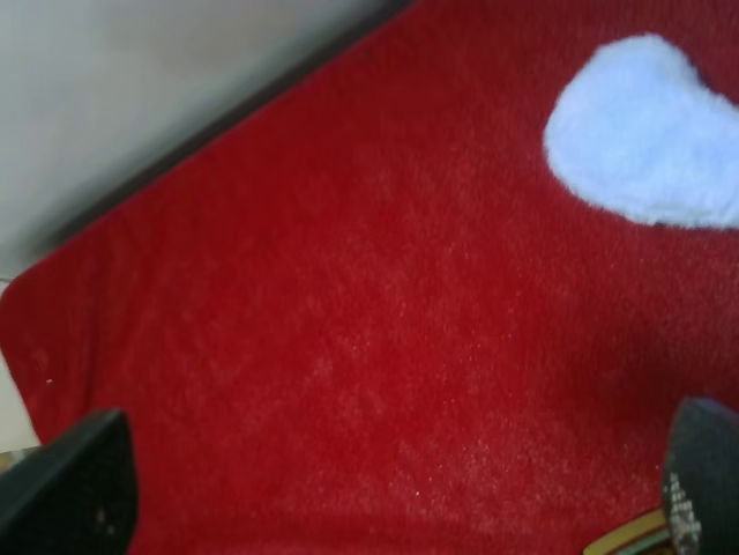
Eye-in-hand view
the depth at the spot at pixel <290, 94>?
Approx. 35.5 cm

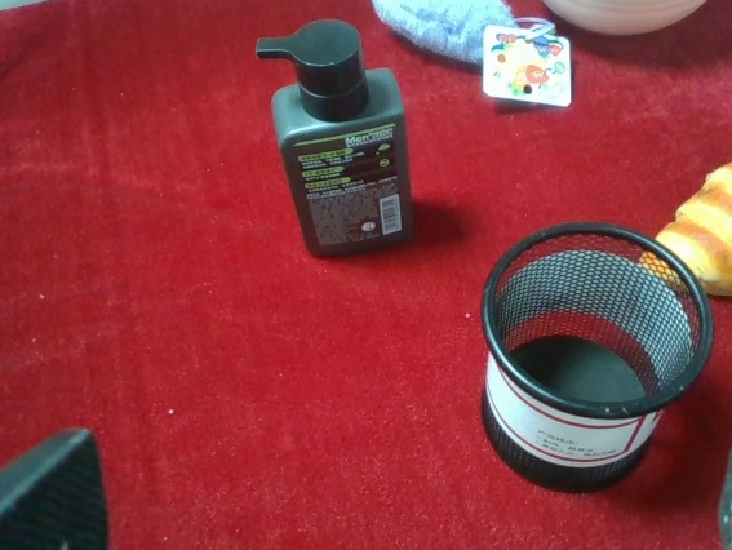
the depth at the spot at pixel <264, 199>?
Approx. 49.5 cm

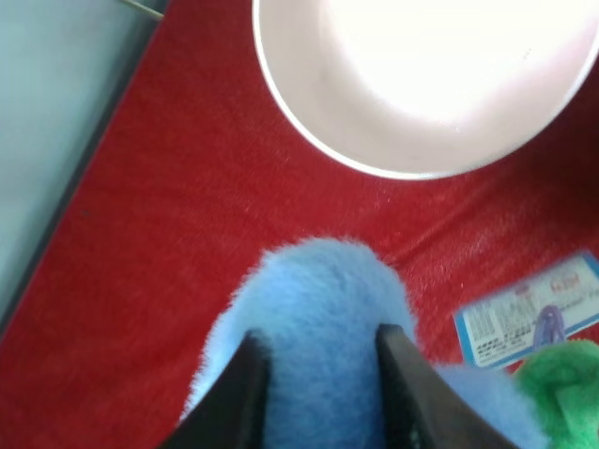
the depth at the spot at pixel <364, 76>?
Approx. 32.7 cm

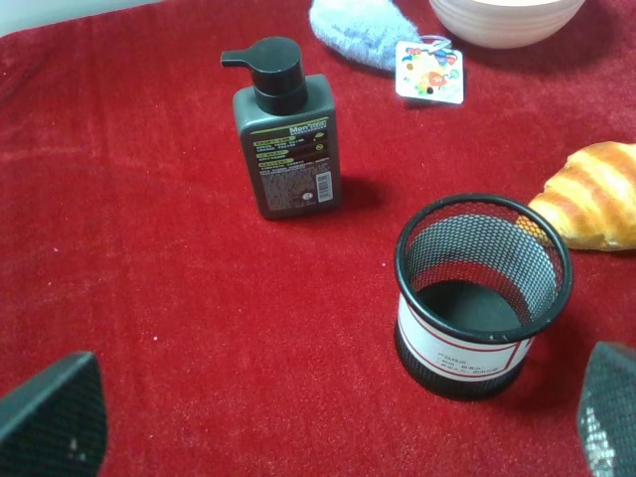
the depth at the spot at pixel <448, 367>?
Approx. 33.8 cm

